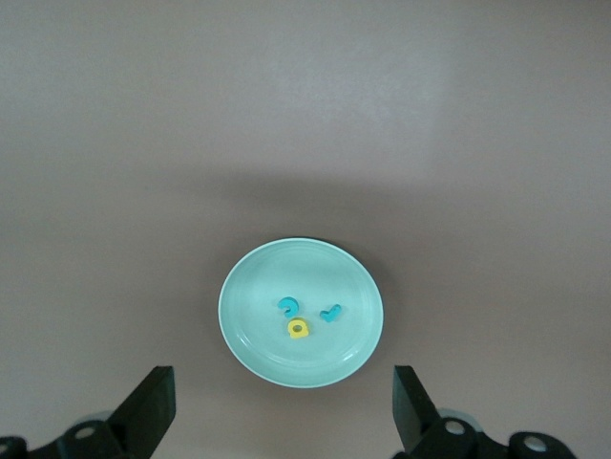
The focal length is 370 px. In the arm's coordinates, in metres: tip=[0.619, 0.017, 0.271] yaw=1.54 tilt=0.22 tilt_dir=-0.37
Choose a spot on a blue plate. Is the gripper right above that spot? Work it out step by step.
Blue plate: at (312, 273)
Where the gripper would land: (317, 217)
Offset right in the picture: about -0.006 m
Offset up in the picture: about -0.067 m
Picture right, in the arm's axes = (cos(yaw), sin(yaw)) = (cos(1.54), sin(1.54)) = (0.031, 1.000)
Picture up, in the arm's axes = (-sin(yaw), cos(yaw)) = (-1.000, 0.031)
Move = offset right * picture right + offset up * picture up = -0.006 * (0.031, 1.000) + (-0.067) * (-1.000, 0.031) = (0.067, -0.008) m
Goal = tip + move = (0.619, 0.017) + (0.067, -0.008) = (0.686, 0.009) m
Distance to move = sqrt(0.067^2 + (-0.008)^2) = 0.067 m
Lined up (within 0.02 m)? 0.067 >= 0.02, so no
